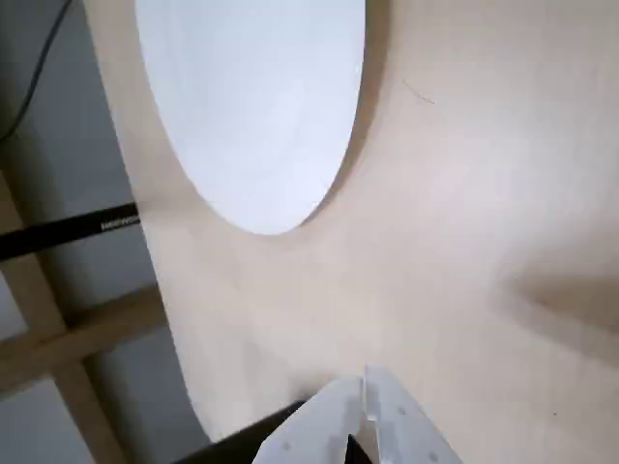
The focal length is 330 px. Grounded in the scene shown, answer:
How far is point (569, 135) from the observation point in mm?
89

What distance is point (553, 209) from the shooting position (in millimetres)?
97

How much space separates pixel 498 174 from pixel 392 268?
52 mm

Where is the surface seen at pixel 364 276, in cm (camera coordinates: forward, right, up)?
(15.2, 3.7, -1.0)

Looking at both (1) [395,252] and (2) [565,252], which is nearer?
(2) [565,252]

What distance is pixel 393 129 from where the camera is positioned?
4.76 inches

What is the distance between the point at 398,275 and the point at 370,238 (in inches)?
0.75

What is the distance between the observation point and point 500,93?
0.097 m

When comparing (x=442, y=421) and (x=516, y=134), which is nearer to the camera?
(x=516, y=134)

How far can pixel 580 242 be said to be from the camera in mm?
96

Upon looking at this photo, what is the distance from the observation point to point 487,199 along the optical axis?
0.108 meters

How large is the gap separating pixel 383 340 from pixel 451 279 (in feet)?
0.152

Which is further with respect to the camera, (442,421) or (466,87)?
(442,421)

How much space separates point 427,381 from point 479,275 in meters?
0.055

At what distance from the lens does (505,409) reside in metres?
0.126

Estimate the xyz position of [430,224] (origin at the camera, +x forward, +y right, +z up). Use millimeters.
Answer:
(123, 54, 11)

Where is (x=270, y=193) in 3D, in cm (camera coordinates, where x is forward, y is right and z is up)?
(17.0, -0.6, 3.1)

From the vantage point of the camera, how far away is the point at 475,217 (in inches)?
4.42

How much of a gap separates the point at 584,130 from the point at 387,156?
5.6cm

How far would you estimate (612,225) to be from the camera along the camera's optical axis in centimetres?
8.9
